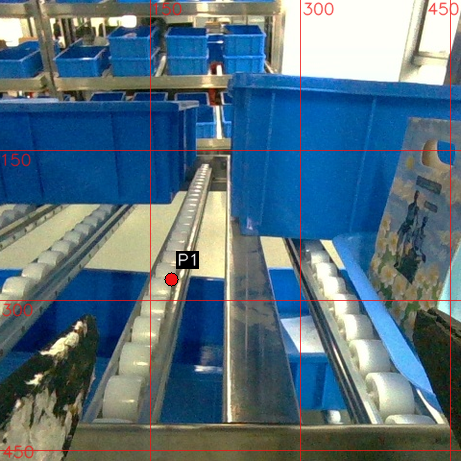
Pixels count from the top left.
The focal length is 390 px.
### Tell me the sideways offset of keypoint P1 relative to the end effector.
6.7 centimeters left

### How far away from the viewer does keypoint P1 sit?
40.6 centimeters

